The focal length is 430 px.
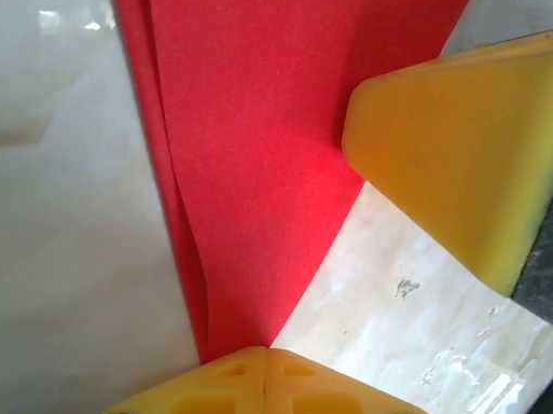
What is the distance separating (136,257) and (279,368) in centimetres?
3.5

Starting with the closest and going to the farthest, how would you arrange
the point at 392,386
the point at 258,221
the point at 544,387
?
the point at 258,221 < the point at 392,386 < the point at 544,387

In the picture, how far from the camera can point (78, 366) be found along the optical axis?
0.218ft

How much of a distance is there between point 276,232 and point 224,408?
3.3 centimetres

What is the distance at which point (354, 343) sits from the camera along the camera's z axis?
0.383 feet

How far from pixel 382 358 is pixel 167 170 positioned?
0.320ft

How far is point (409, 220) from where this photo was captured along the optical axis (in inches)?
4.50

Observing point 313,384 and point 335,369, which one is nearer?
point 313,384

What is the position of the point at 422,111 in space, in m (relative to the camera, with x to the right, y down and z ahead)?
(0.021, -0.014, 0.063)

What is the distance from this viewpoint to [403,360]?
141 millimetres

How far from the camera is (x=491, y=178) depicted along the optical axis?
5.2 centimetres

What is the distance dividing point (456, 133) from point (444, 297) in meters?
0.102

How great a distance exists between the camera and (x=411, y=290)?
128 mm

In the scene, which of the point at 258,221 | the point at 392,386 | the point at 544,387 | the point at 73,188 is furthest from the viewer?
the point at 544,387

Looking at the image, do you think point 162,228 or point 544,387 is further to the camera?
point 544,387

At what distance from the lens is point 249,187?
75mm

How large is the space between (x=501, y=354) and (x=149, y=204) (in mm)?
208

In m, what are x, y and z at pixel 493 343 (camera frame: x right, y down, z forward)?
(0.099, 0.063, 0.196)

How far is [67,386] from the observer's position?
66 millimetres

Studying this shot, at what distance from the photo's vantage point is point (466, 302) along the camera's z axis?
158 mm

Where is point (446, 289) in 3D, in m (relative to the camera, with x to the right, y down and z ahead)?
(0.057, 0.028, 0.144)

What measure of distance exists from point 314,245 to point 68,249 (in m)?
0.049

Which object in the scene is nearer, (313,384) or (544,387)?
(313,384)
